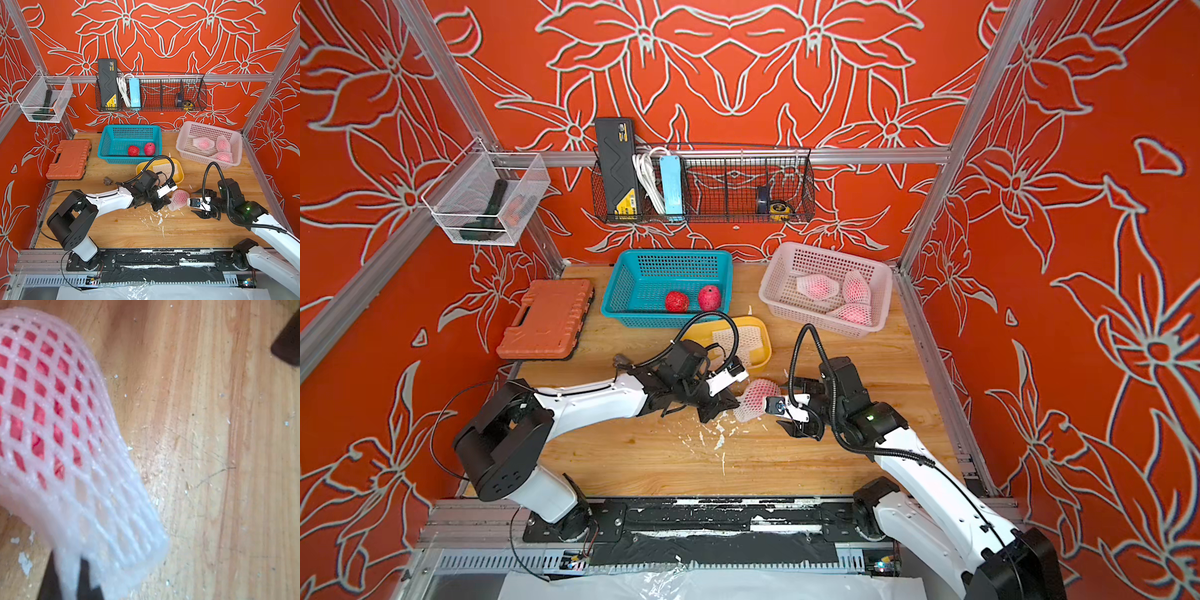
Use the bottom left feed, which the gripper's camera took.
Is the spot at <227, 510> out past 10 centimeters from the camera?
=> Yes.
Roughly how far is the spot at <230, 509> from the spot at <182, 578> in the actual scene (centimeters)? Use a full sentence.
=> The 3D distance between the spot at <230, 509> and the spot at <182, 578> comes to 5.5 centimeters.
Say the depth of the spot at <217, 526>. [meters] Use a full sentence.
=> The spot at <217, 526> sits 0.212 meters from the camera.
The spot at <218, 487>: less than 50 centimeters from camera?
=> Yes.
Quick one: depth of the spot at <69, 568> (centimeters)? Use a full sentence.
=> The spot at <69, 568> has a depth from the camera of 8.5 centimeters.
